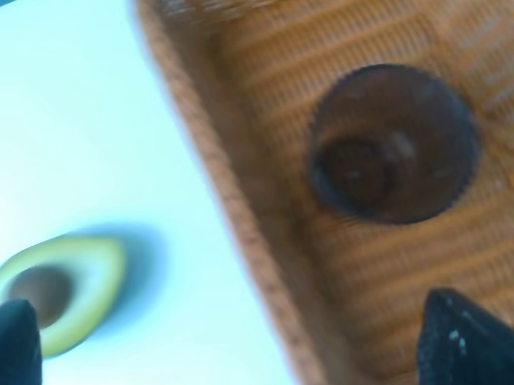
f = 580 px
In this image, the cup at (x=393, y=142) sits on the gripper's right.
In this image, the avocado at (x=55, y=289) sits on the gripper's left.
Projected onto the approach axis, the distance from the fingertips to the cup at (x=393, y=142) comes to 22.0 centimetres.
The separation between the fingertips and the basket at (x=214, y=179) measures 18.3 centimetres.
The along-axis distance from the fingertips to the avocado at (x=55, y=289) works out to 17.1 centimetres.
